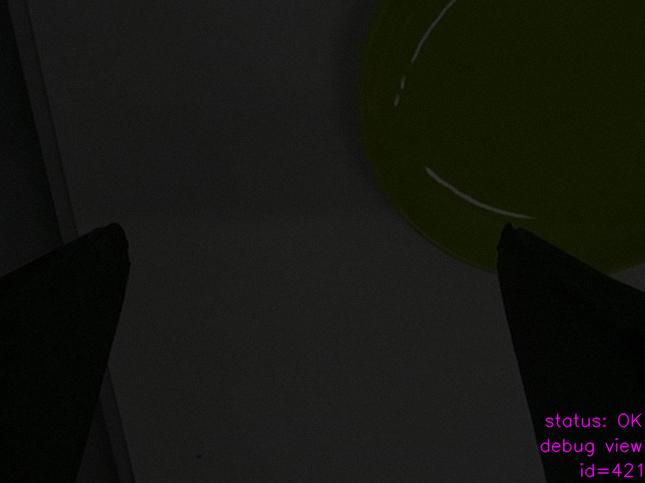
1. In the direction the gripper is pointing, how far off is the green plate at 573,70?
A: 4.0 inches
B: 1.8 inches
A: 4.0 inches
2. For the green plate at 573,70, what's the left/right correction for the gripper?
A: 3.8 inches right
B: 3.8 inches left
A: 3.8 inches right
